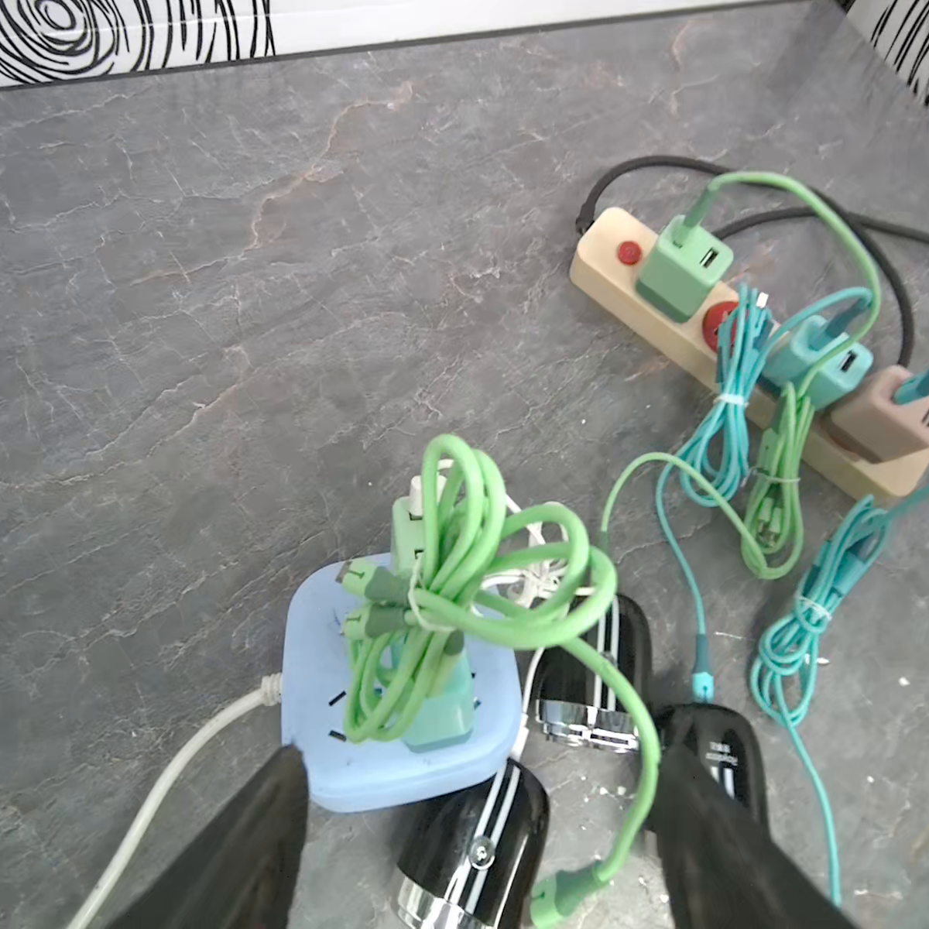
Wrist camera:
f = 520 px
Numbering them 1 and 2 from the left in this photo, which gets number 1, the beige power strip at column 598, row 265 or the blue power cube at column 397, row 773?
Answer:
the blue power cube
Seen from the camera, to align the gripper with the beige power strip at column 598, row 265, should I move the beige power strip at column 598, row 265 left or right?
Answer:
left
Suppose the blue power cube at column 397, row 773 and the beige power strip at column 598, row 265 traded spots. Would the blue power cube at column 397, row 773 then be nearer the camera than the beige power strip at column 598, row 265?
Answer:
no
